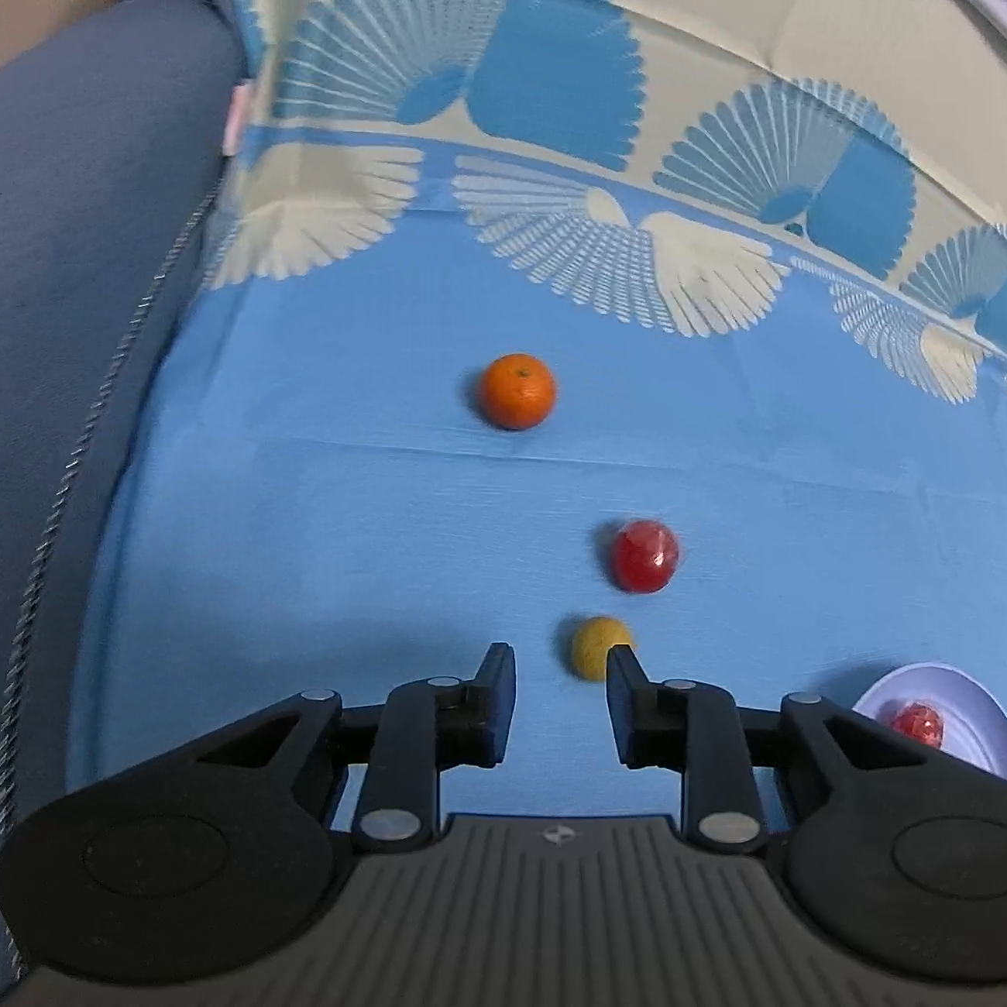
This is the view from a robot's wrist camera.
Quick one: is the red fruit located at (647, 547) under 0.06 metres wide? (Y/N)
Y.
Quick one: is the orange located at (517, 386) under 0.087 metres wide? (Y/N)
Y.
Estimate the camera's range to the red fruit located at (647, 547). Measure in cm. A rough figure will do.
26 centimetres.
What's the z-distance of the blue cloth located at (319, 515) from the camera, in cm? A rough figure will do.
Somewhere near 24 centimetres.
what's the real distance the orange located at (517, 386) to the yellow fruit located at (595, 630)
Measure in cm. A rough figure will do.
12 centimetres
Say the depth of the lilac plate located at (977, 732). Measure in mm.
About 266 millimetres.
